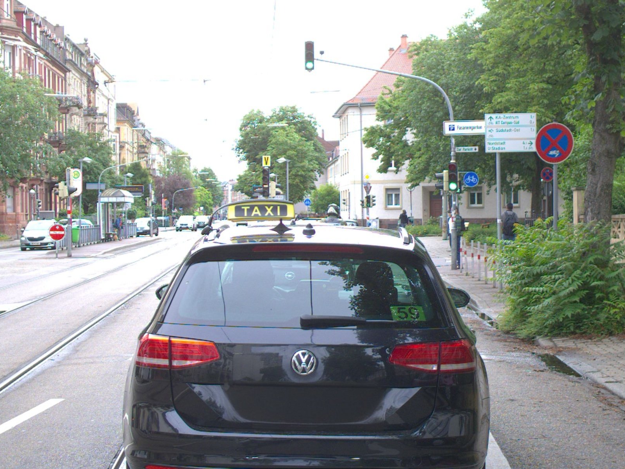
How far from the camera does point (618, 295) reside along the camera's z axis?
17.3m

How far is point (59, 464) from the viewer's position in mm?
8224

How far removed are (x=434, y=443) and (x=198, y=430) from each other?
102 cm

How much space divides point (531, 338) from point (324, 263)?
11.7 metres

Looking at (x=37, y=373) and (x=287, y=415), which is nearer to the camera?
(x=287, y=415)

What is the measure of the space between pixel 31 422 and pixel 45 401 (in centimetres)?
106

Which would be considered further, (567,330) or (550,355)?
(567,330)

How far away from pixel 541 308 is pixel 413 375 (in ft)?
40.9

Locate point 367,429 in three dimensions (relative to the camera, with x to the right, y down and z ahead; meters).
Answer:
(0.24, 0.84, 5.81)

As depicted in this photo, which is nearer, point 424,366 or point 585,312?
point 424,366

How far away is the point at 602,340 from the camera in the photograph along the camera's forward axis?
1663 cm

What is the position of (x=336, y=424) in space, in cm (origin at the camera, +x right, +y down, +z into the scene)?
(10, 81, 575)

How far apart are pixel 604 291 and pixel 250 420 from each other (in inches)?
500

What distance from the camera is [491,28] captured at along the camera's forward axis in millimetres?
56544

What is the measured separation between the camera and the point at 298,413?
5731 mm

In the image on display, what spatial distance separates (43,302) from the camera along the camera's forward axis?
23.8 metres

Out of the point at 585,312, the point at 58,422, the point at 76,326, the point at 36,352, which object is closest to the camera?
the point at 58,422

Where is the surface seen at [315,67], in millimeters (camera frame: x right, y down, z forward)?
(84, -4697, 37876)

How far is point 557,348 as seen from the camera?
16.3 metres

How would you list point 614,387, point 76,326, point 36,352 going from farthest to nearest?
point 76,326 → point 36,352 → point 614,387

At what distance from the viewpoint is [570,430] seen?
32.8ft

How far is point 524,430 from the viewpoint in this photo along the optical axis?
10.0 meters

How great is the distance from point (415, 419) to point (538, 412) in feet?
17.8
